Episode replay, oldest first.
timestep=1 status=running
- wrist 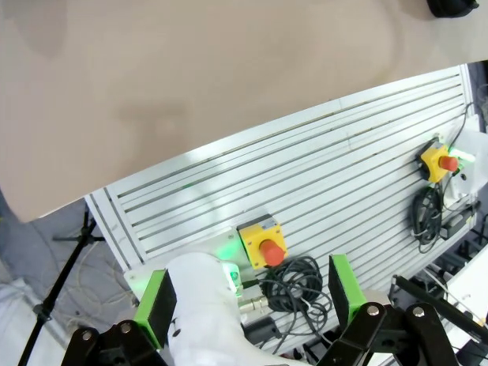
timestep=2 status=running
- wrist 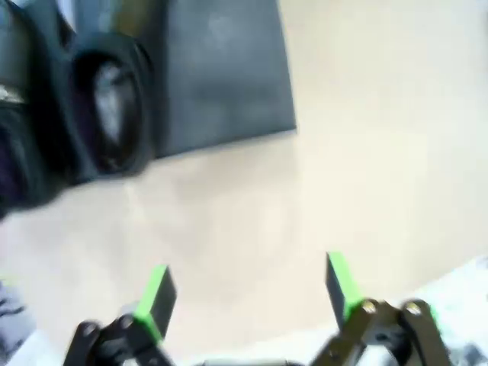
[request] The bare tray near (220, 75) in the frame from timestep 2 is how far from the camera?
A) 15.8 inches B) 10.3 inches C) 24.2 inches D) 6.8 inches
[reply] B
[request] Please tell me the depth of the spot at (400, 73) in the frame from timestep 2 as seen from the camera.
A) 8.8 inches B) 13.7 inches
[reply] B
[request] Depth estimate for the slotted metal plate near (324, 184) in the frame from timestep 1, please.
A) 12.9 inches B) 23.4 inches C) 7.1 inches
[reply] B
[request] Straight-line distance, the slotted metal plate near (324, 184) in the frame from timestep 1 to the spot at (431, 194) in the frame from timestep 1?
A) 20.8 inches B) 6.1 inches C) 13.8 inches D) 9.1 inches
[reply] C
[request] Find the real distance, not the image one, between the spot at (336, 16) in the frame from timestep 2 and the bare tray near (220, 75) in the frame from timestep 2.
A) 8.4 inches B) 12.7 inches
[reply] A
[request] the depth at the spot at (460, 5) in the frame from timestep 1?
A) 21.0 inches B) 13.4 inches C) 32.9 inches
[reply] B
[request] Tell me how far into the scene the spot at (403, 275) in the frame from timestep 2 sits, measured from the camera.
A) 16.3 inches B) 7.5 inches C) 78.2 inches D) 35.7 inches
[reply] A
